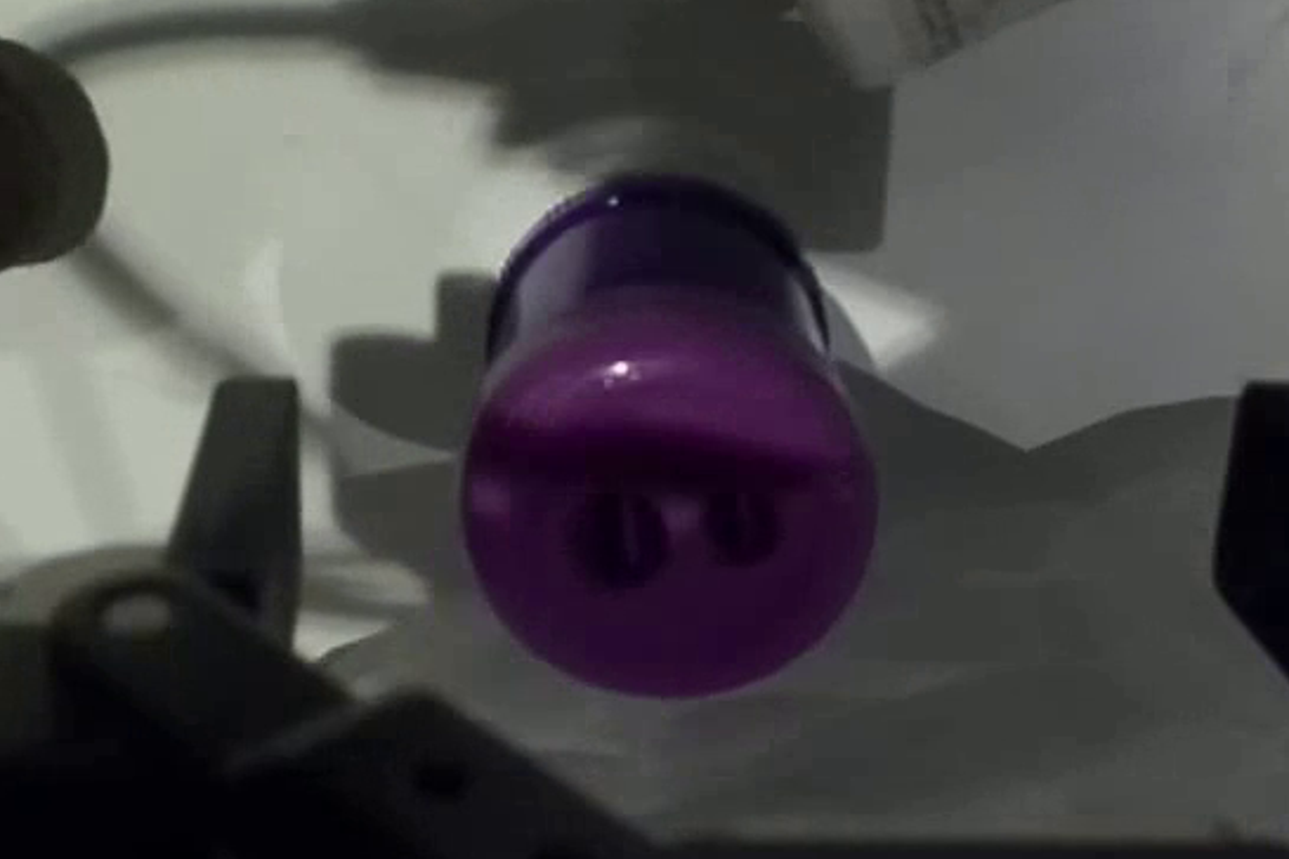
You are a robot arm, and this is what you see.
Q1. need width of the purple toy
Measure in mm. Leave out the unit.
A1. 40

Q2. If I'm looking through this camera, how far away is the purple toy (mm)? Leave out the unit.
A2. 180

